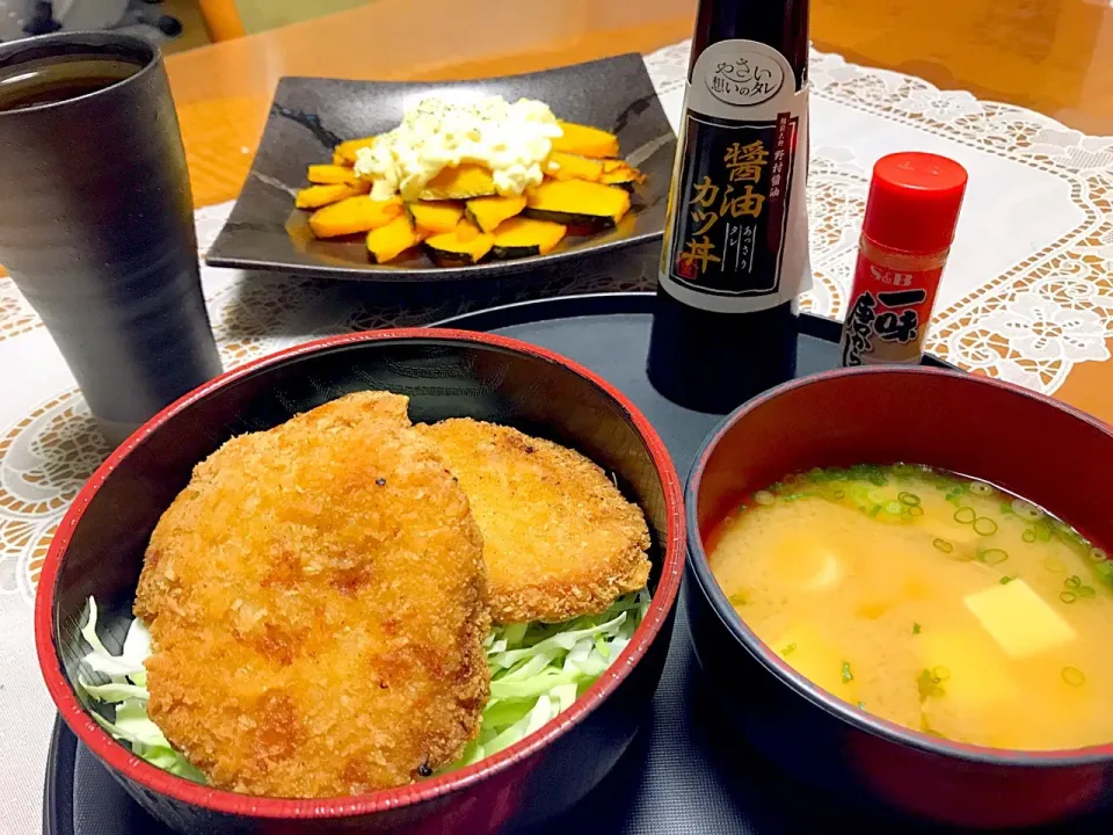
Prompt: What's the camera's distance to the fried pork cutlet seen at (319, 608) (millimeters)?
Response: approximately 296 mm

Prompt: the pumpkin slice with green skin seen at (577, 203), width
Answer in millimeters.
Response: approximately 20 mm

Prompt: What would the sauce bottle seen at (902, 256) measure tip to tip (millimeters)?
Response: approximately 67 mm

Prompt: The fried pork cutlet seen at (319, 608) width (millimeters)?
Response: approximately 81 mm

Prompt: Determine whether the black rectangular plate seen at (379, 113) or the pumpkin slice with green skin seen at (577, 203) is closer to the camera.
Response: the pumpkin slice with green skin

